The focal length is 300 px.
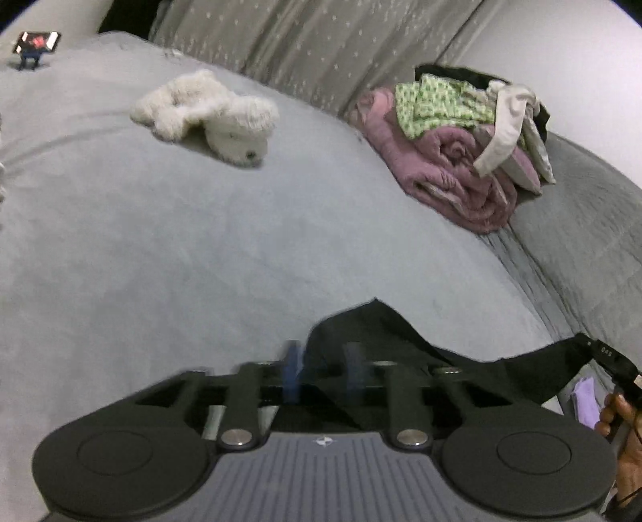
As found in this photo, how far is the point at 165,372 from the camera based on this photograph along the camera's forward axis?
0.189 meters

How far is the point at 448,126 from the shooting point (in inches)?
34.04

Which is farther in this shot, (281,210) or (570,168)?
(570,168)

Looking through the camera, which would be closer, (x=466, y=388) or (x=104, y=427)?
(x=104, y=427)

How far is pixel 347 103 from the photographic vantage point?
212.3cm

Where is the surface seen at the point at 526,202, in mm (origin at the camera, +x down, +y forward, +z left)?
(-312, 1002, -836)

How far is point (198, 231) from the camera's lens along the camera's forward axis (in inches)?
12.20

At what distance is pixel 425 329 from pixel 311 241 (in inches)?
8.24

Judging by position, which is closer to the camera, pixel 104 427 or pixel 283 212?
pixel 104 427

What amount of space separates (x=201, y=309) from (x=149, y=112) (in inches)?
15.80

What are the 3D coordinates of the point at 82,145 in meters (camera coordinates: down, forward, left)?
(-0.185, 0.285, 0.336)

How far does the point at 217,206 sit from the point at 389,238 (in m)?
0.346

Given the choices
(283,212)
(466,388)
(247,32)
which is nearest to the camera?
(466,388)

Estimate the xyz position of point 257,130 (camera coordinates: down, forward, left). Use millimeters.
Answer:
(-243, 444, 108)

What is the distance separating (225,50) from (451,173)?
193.8 cm

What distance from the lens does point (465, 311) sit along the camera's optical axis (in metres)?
0.535

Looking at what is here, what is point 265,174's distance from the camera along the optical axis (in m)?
0.500

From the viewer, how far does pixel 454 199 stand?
3.158ft

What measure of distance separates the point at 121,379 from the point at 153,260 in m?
0.123

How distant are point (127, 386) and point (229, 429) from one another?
157 mm

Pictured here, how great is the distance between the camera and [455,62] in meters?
1.858

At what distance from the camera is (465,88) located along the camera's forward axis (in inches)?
36.49

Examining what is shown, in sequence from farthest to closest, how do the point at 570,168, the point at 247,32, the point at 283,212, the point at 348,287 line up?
the point at 247,32
the point at 570,168
the point at 283,212
the point at 348,287
